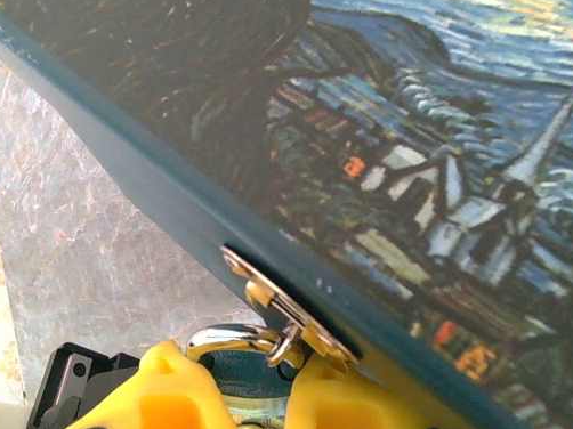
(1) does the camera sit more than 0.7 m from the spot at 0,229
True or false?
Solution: False.
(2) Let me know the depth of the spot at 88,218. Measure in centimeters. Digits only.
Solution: 37.6
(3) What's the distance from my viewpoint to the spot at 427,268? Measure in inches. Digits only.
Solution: 2.2
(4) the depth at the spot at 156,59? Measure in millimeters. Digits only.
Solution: 70
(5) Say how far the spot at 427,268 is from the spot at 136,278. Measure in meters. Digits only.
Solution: 0.320
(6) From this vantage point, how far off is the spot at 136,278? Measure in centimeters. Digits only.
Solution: 34.2
